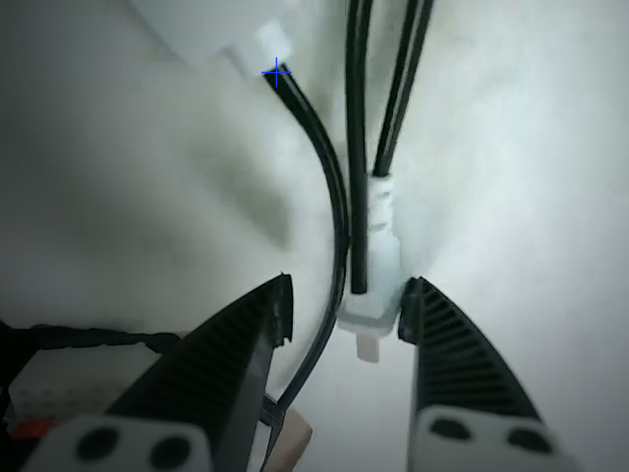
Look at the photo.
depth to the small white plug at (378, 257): 11.5 cm.
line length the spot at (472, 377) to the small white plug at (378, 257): 3.8 cm.
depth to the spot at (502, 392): 8.4 cm.
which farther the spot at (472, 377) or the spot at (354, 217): The spot at (354, 217).
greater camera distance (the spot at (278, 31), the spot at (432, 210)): The spot at (432, 210).
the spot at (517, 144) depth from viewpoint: 9.9 cm.
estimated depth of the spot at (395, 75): 9.2 cm.
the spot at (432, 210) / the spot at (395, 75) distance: 3.5 cm.
